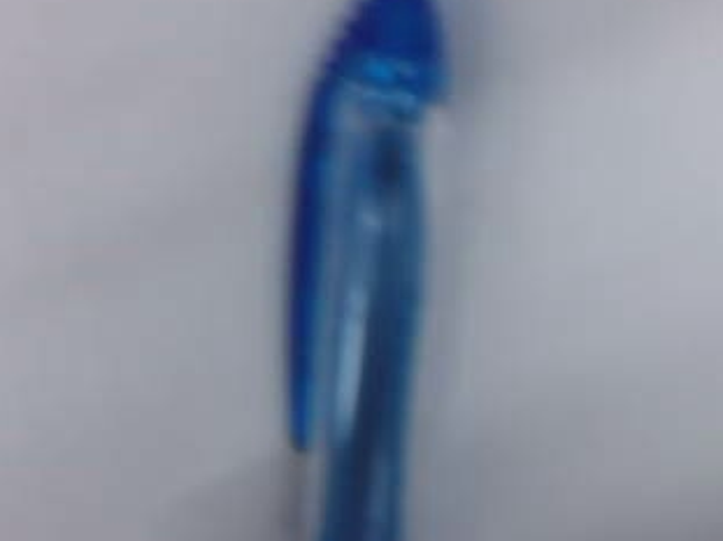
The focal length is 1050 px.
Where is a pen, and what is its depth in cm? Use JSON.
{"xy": [359, 207], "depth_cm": 11.4}
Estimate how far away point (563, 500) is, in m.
0.130
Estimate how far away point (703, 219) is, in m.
0.118
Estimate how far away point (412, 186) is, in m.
0.115
